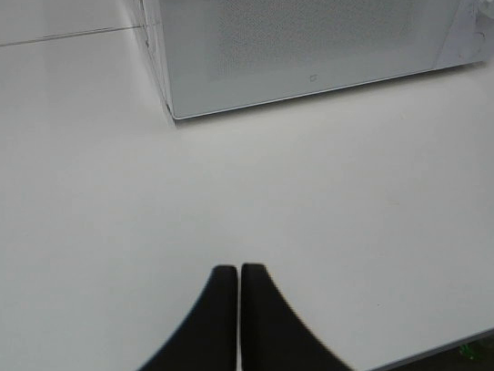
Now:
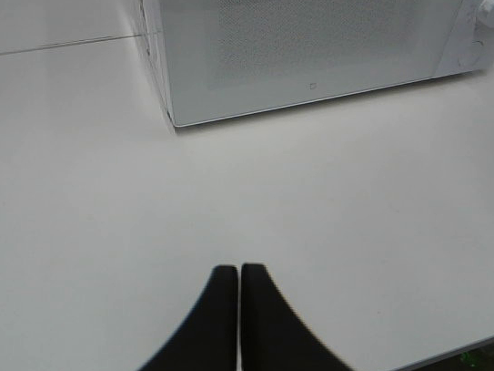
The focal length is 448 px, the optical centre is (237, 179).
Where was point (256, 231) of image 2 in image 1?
[255, 223]
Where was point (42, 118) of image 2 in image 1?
[41, 111]
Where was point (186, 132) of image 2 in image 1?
[186, 125]
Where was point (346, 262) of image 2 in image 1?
[345, 255]
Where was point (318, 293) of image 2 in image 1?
[318, 286]
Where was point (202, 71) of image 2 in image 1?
[201, 63]
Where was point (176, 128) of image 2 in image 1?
[176, 121]
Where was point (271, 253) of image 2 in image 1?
[271, 246]
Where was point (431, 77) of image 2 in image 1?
[432, 69]
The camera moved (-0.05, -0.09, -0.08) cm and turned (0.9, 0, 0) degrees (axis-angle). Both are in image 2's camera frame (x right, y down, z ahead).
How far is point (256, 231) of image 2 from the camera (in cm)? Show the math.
In image 1: (255, 223)
Lens distortion: small
Without the rotation = (255, 223) rotated by (-0.9, 0, 0) degrees = (255, 230)
Parallax in x = 255 - 256 = -1 px, too small to triangulate
Estimated depth: about 42.6 cm
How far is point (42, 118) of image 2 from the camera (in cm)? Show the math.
In image 1: (41, 111)
Lens distortion: small
Without the rotation = (41, 111) rotated by (-0.9, 0, 0) degrees = (41, 118)
Parallax in x = 41 - 42 = -1 px, too small to triangulate
Estimated depth: about 54.1 cm
